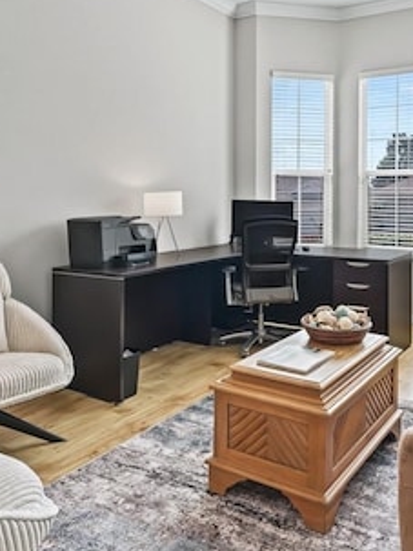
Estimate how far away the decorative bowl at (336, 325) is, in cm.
251.6
